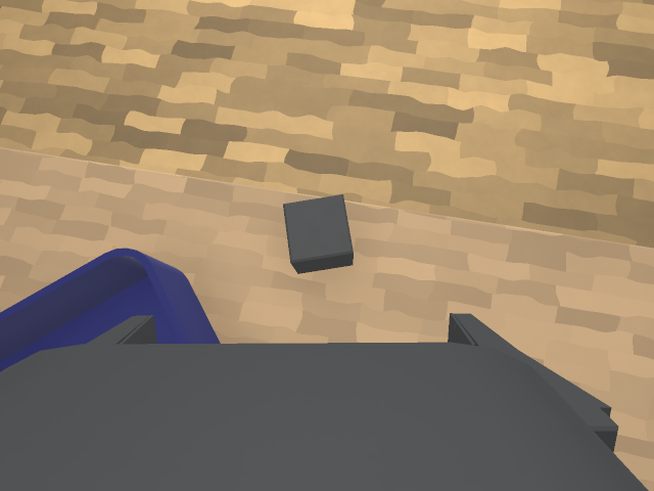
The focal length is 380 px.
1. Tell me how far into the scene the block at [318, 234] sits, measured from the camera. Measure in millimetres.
272 mm
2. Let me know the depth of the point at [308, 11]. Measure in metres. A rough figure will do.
1.15 m
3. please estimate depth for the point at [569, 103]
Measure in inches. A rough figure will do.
40 in
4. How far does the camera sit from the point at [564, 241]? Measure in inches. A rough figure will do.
12 in
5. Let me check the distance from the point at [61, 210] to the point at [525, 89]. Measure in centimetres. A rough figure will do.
112 cm
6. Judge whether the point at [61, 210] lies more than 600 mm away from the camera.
No
